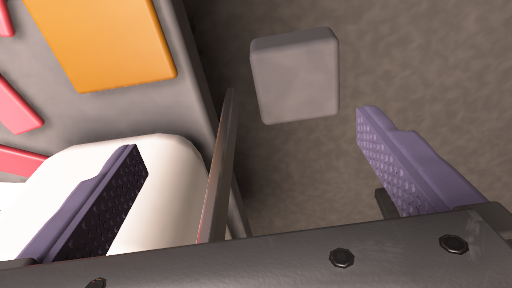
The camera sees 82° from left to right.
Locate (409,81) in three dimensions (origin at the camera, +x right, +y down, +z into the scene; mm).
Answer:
(587, -239, 1135)

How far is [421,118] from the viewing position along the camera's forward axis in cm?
123.5

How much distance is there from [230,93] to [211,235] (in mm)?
169

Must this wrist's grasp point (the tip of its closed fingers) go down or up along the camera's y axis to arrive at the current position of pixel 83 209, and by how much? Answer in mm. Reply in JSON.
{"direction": "down", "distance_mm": 25}

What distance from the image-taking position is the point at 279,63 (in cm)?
29.7

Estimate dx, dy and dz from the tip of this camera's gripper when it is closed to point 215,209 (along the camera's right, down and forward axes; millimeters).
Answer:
(-20, 41, 28)

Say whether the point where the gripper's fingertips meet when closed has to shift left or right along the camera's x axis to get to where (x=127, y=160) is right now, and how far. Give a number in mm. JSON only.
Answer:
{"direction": "left", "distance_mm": 56}

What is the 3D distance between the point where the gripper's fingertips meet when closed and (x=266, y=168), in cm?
126.7

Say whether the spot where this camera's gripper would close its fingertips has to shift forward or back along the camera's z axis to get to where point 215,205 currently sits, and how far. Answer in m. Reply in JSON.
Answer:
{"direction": "forward", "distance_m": 0.031}

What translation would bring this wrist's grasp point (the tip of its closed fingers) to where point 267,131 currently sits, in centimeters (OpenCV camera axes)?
(5.5, -5.3, 113.1)

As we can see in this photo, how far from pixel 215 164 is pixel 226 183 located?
0.052 feet

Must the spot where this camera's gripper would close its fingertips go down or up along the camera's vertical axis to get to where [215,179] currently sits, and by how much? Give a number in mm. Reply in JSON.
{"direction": "down", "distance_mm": 25}

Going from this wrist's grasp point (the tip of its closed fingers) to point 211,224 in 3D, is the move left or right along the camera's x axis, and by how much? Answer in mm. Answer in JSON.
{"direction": "left", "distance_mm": 21}

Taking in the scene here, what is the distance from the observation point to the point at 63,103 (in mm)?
385

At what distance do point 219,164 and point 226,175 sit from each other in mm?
11

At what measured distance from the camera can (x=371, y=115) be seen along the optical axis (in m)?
0.132

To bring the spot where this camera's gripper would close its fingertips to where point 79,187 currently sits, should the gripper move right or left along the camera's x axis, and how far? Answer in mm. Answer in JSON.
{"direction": "left", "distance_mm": 68}

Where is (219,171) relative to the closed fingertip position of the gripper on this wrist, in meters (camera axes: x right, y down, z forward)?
(-0.021, 0.020, 0.055)

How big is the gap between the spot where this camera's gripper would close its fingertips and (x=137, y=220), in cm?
16.6

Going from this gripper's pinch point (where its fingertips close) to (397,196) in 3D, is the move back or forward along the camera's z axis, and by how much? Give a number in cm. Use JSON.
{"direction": "back", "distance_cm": 4.7}
